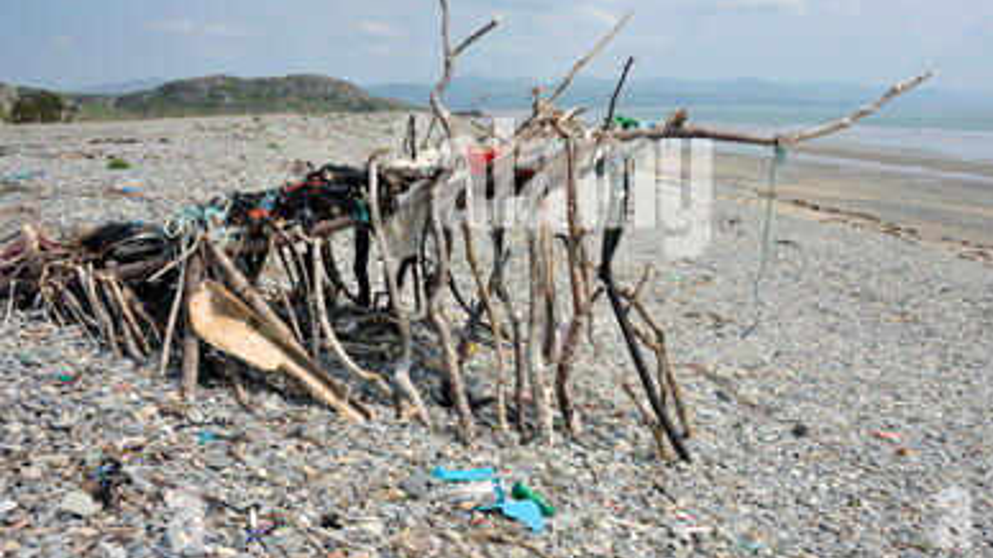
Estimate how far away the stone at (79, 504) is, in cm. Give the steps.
Edge pixels: (61, 498), (99, 510)
True span ≈ 19.4 cm
Span in the image = sqrt((99 - 61)^2 + (510 - 498)^2) = 40 px
Focal length ≈ 720 px
Distance = focal length * true span / span in the image = 720 * 19.4 / 40 = 349.2 cm
